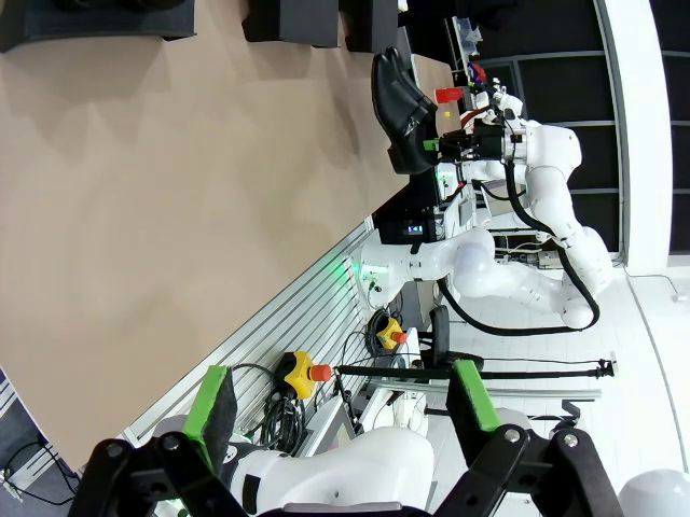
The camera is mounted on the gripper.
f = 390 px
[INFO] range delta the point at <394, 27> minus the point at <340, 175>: 13 cm
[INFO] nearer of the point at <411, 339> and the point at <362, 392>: the point at <362, 392>
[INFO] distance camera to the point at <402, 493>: 42 cm
